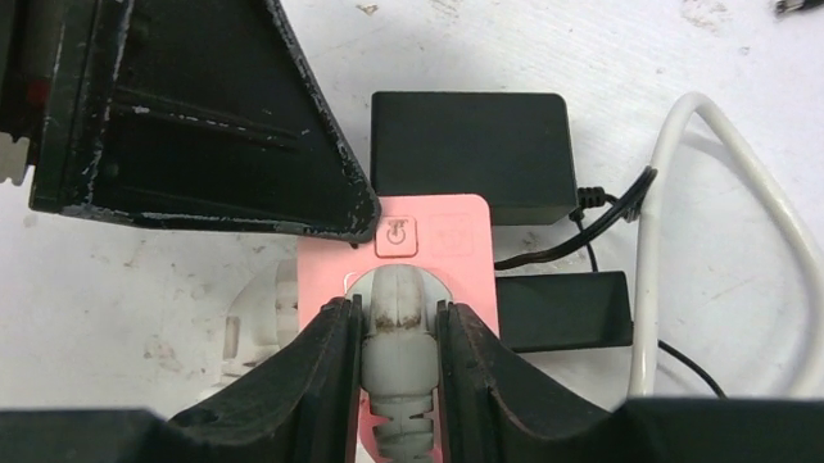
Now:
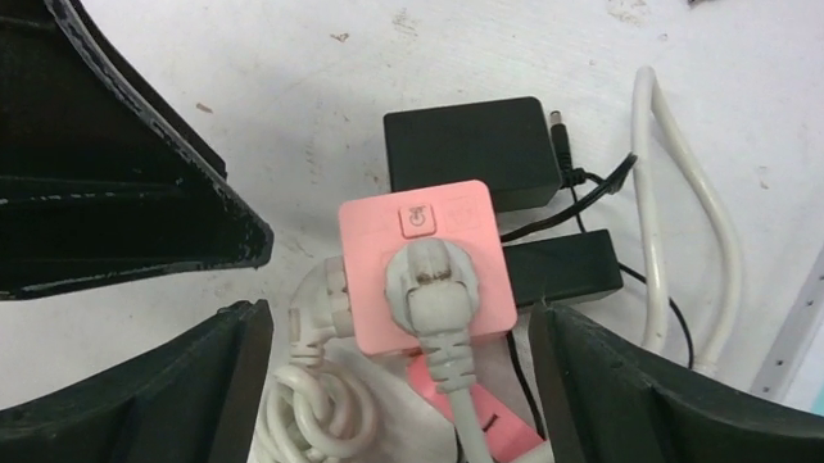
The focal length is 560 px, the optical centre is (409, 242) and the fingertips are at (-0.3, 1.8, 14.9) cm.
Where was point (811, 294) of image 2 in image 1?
out of view
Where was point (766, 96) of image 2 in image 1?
out of view
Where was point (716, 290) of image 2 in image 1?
[787, 350]
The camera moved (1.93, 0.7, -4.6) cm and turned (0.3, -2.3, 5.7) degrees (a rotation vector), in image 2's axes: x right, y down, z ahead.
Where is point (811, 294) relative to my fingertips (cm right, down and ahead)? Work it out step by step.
In image 1: out of view, so can't triangulate
Depth ≈ 23.9 cm
Right of the camera ≈ 17.5 cm
Down from the camera ≈ 2.2 cm
Offset = (right, down, depth) - fingertips = (17.5, 2.2, 23.9) - (-0.3, 1.8, 14.9) = (17.8, 0.4, 9.0) cm
Is that point where the fingertips would close? no
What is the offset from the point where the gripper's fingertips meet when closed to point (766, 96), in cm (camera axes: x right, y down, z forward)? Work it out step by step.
In image 1: out of view, so can't triangulate
Depth ≈ 27.5 cm
Right of the camera ≈ 17.8 cm
Down from the camera ≈ -7.3 cm
Offset = (right, down, depth) - fingertips = (17.8, -7.3, 27.5) - (-0.3, 1.8, 14.9) = (18.1, -9.1, 12.6) cm
Is that point where the fingertips would close? no
